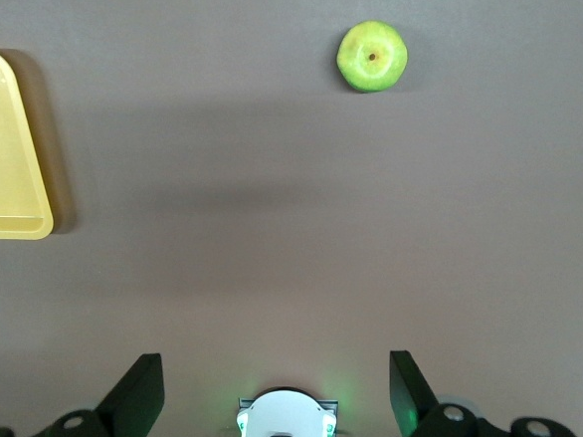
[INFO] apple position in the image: (371, 57)
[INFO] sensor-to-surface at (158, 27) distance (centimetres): 48.6
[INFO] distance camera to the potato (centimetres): no potato in view
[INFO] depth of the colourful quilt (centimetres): colourful quilt not visible
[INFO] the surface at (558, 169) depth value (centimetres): 52.2
